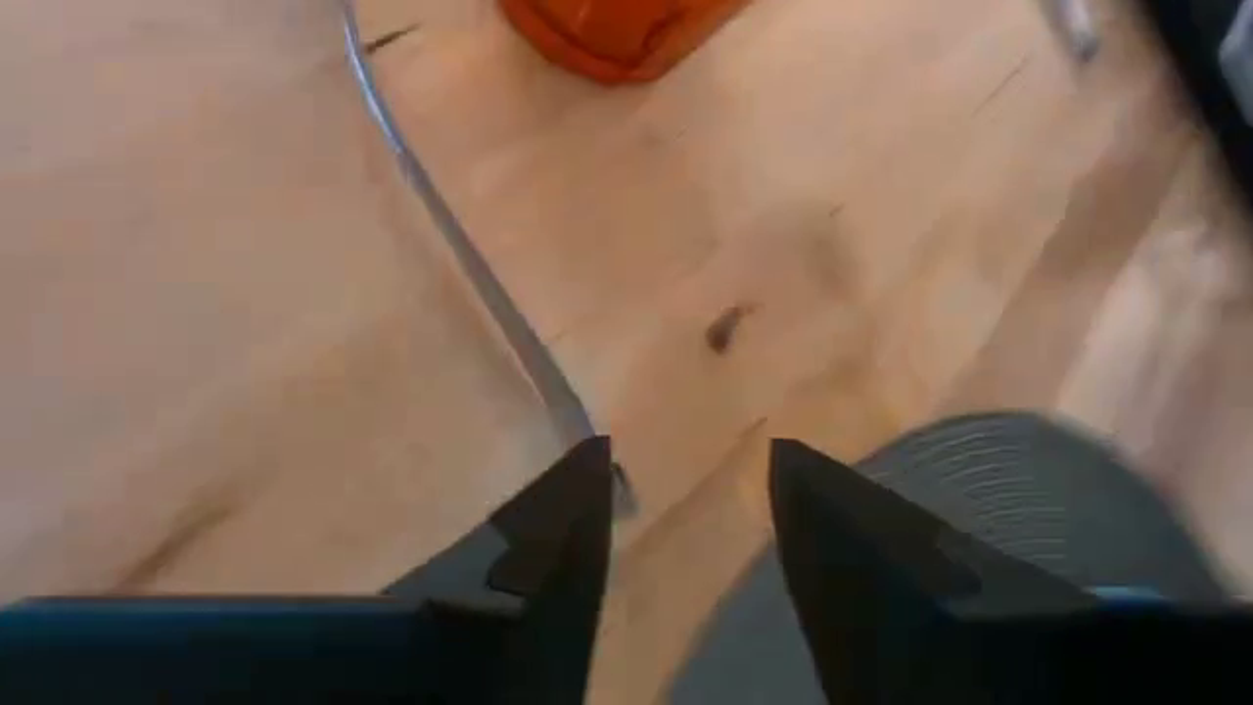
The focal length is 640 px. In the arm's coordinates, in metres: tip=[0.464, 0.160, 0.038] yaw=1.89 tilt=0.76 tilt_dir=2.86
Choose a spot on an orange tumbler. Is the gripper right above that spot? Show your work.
Orange tumbler: at (615, 40)
Spot straight below the gripper: (585, 482)
Error right in the image ≈ -0.002 m
Error up in the image ≈ 0.107 m
Image right, in the arm's axes = (cos(yaw), sin(yaw)) = (cos(1.89), sin(1.89)) = (-0.314, 0.949)
Image up, in the arm's axes = (-sin(yaw), cos(yaw)) = (-0.949, -0.314)
Move = error right × image right + error up × image up = -0.002 × (-0.314, 0.949) + 0.107 × (-0.949, -0.314) = (-0.101, -0.035) m
New position = tip + move = (0.464, 0.160) + (-0.101, -0.035) = (0.363, 0.125) m
Length of the move = √((-0.101)² + (-0.035)²) = 0.107 m
Lined up (within 0.02 m)? 0.107 ≥ 0.02, so no
